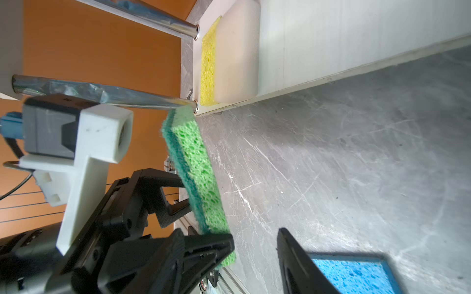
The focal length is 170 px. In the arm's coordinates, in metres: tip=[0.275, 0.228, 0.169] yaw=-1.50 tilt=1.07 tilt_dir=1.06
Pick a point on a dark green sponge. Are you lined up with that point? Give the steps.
Dark green sponge: pixel (180, 130)
Where the gripper would land if it went straight down: (352, 197)
Error right in the picture ≈ -0.013 m
Error up in the picture ≈ 0.057 m
Picture right, in the arm's axes = (cos(yaw), sin(yaw)) = (cos(-1.50), sin(-1.50)) = (0.071, -0.997)
Picture up, in the arm's axes = (-sin(yaw), cos(yaw)) = (0.997, 0.071)
Move = error right · picture right + error up · picture up = -0.013 · (0.071, -0.997) + 0.057 · (0.997, 0.071) = (0.056, 0.017) m
Target = tip + move = (0.275, 0.228) + (0.056, 0.017) = (0.331, 0.245) m
Distance to move = √(0.056² + 0.017²) = 0.059 m
Lined up (within 0.02 m)? 0.059 ≥ 0.02, so no
